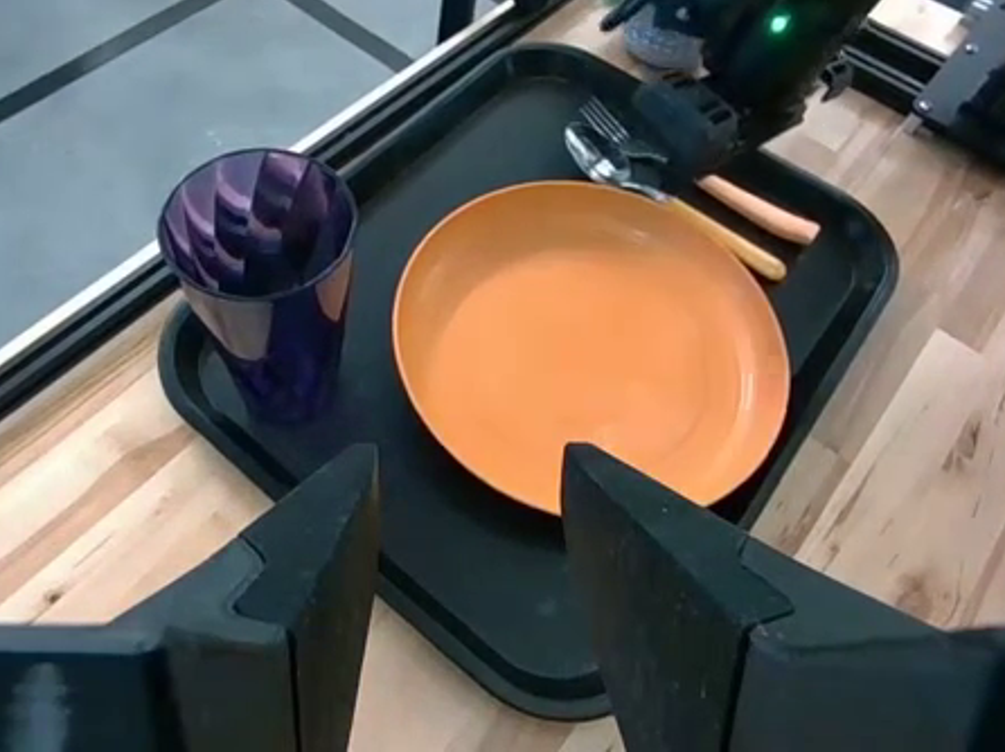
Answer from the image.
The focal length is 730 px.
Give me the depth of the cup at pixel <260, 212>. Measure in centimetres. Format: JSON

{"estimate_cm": 36.5}

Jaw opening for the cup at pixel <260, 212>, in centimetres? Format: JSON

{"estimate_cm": 7.8}

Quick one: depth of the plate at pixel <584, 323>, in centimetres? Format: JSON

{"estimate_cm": 50.6}

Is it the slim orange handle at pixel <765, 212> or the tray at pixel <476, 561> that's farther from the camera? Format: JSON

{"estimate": "slim orange handle"}

